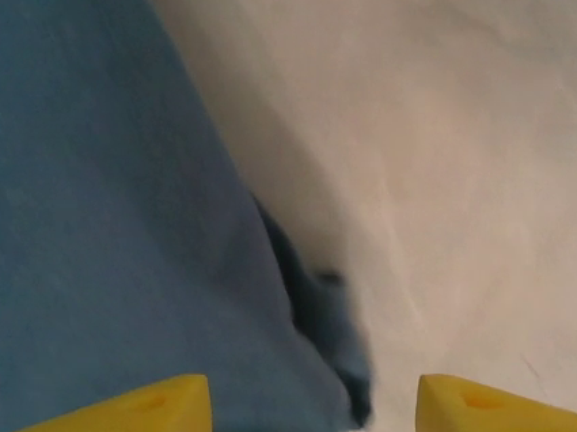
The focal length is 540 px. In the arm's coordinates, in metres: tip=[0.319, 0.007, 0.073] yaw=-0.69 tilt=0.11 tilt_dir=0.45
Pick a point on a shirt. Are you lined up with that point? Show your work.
Shirt: pixel (45, 173)
Spot straight below the gripper: (301, 260)
Gap right in the picture ≈ -0.064 m
Gap up in the picture ≈ 0.027 m
Picture right, in the arm's axes = (cos(yaw), sin(yaw)) = (cos(-0.69), sin(-0.69)) = (0.771, -0.637)
Picture up, in the arm's axes = (-sin(yaw), cos(yaw)) = (0.637, 0.771)
Move = gap right × picture right + gap up × picture up = -0.064 × (0.771, -0.637) + 0.027 × (0.637, 0.771) = (-0.032, 0.062) m
New position = tip + move = (0.319, 0.007) + (-0.032, 0.062) = (0.287, 0.069) m
Distance to move = √((-0.032)² + 0.062²) = 0.070 m
Lined up (within 0.02 m)? 0.070 ≥ 0.02, so no
